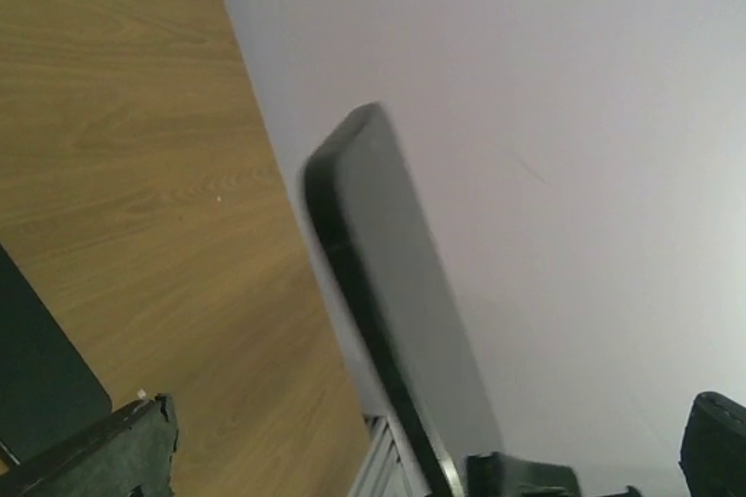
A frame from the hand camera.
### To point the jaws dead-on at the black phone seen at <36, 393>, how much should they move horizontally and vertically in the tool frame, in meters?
0.229 meters left, then 0.157 meters down.

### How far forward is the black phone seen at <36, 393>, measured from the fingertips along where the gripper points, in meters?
Approximately 0.182 meters.

